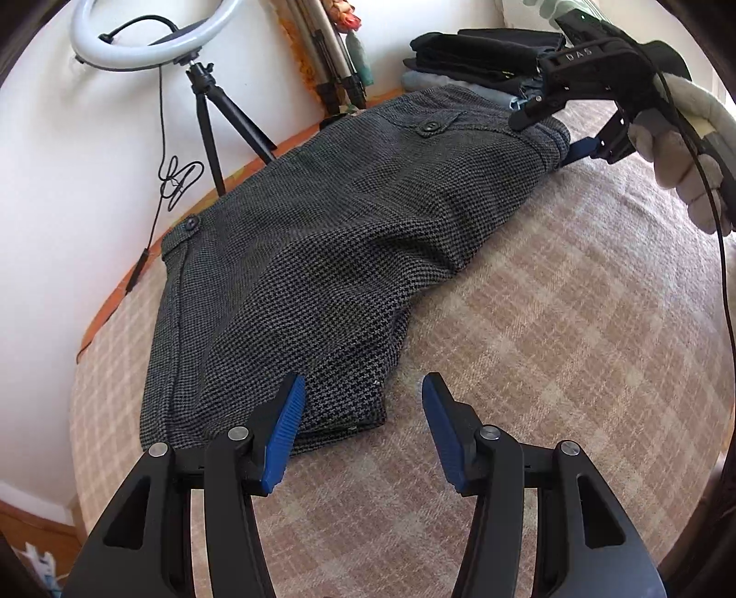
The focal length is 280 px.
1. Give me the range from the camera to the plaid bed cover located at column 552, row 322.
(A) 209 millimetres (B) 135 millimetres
B
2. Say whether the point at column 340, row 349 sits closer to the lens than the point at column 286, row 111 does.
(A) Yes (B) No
A
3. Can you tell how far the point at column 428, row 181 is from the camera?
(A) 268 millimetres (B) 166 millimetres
B
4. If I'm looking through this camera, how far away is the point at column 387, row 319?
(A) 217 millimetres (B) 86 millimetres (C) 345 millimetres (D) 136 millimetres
D
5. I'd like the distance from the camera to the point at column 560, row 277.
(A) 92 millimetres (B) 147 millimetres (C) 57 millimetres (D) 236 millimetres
B
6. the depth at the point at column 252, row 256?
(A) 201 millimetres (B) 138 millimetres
A
